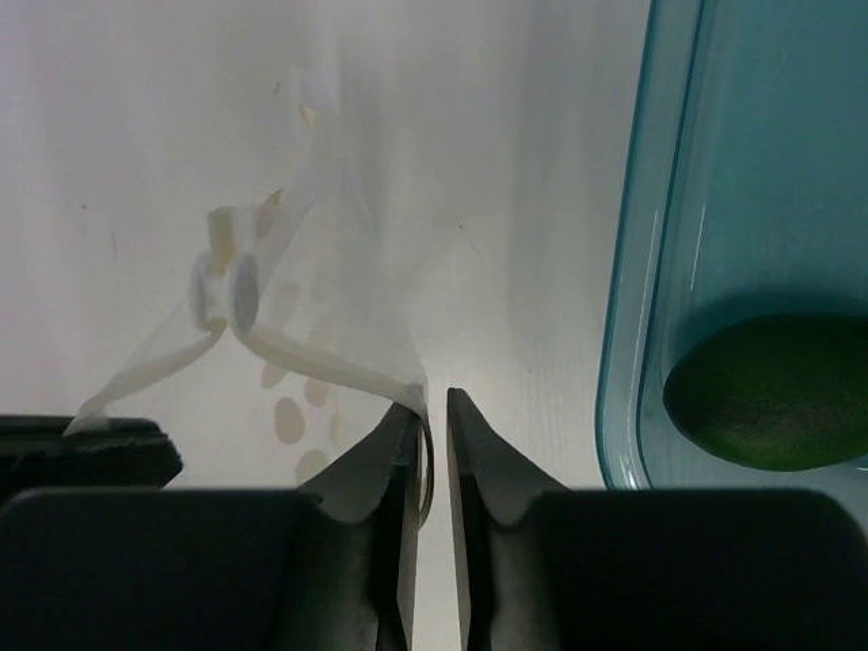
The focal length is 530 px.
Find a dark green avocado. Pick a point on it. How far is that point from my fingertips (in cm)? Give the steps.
Where the fingertips would meet: pixel (433, 400), depth ≈ 14.9 cm
Dark green avocado: pixel (769, 393), depth ≈ 18.8 cm
Ahead = object depth − fingertip depth = 18.8 − 14.9 = 3.9 cm
Right of the fingertips ≈ 12.0 cm
Down from the fingertips ≈ 0.3 cm
Total distance = √(ahead² + right² + down²) = √(3.9² + 12.0² + 0.3²) = 12.6 cm
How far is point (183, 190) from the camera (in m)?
0.312
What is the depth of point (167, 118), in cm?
30.4
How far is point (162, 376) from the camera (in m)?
0.345
